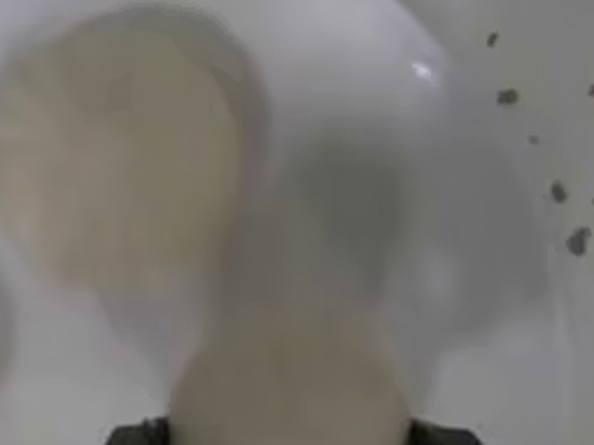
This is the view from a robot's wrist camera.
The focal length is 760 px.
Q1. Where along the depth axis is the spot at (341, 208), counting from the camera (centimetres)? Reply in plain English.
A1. It's about 29.2 centimeters away.

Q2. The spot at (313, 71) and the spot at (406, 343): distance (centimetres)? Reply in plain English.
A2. Close to 11.0 centimeters.

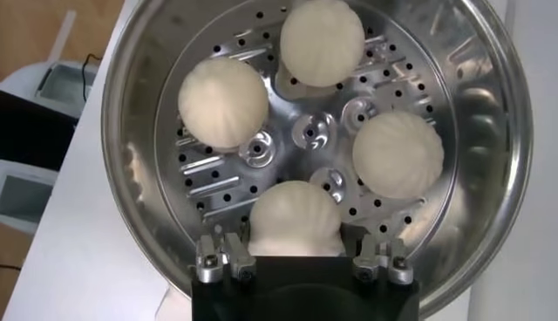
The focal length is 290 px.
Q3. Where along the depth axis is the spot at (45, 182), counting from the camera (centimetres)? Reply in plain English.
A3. It's about 86.3 centimeters away.

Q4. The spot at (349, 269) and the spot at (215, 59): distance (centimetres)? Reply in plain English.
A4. Close to 18.6 centimeters.

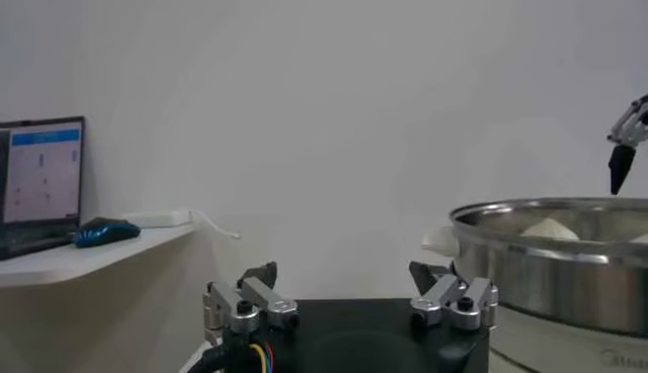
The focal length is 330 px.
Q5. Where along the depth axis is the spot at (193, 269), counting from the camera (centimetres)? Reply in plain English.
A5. It's about 71.0 centimeters away.

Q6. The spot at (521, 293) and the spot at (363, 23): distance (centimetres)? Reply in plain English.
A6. Close to 55.8 centimeters.

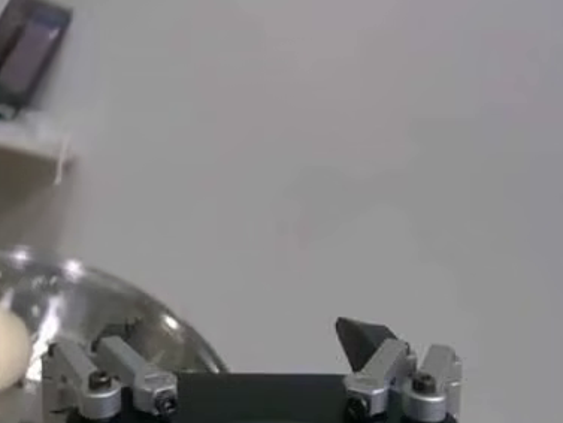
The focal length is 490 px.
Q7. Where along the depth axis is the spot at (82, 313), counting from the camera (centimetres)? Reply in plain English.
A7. It's about 44.8 centimeters away.

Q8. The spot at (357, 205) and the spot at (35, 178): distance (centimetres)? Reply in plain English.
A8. Close to 76.1 centimeters.

